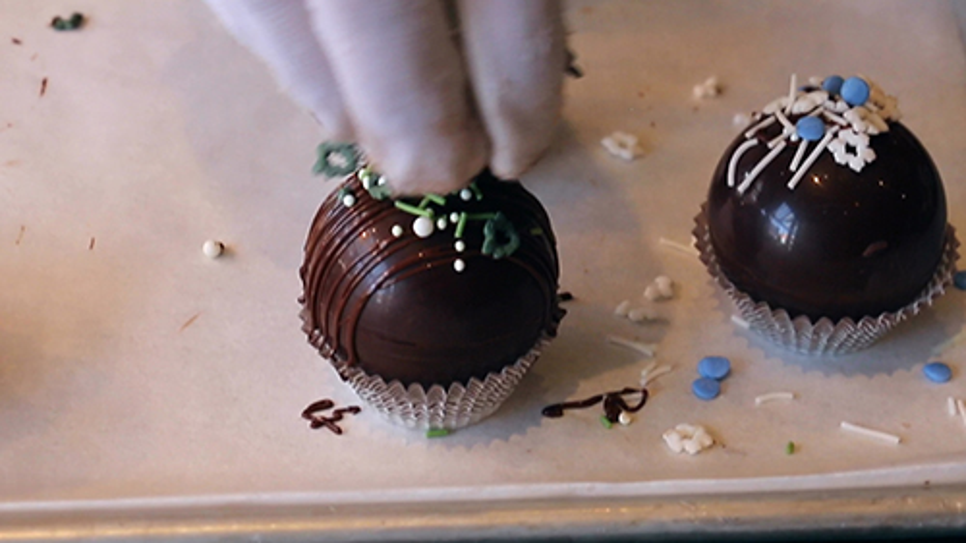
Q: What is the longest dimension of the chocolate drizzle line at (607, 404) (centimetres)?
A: 2.5
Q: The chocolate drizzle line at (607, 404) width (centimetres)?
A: 0.7
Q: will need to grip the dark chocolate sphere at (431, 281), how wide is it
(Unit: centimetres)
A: 5.6
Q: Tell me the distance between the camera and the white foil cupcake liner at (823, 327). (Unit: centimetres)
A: 36.9
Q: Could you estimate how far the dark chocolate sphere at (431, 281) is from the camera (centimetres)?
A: 33.2
